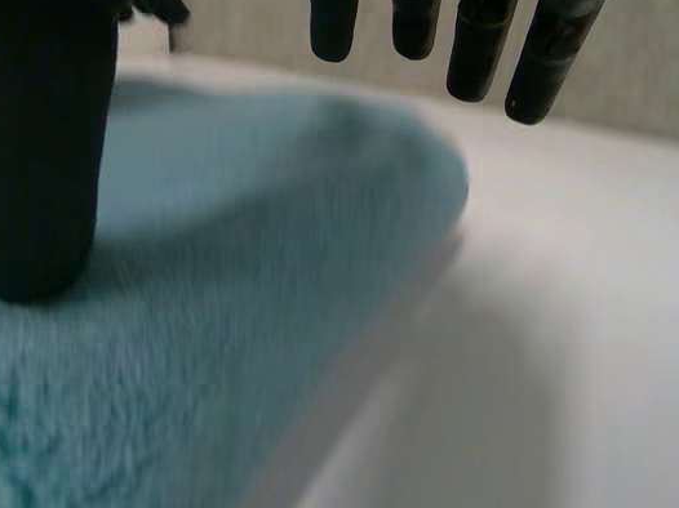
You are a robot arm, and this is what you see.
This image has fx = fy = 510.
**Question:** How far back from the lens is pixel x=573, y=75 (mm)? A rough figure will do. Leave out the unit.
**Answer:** 538

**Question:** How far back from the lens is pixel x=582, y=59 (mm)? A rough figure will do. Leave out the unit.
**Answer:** 529

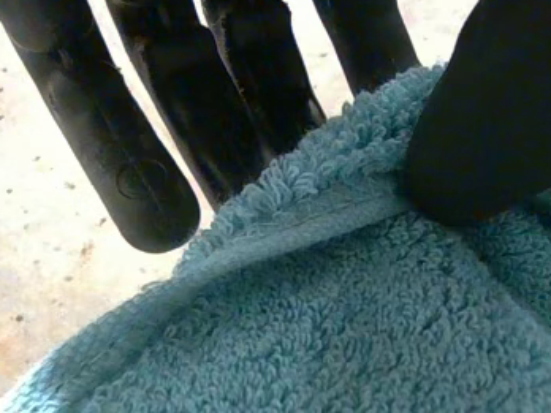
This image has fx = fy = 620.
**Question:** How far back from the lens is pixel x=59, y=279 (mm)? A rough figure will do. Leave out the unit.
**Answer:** 711

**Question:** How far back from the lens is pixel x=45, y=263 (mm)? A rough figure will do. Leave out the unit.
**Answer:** 718

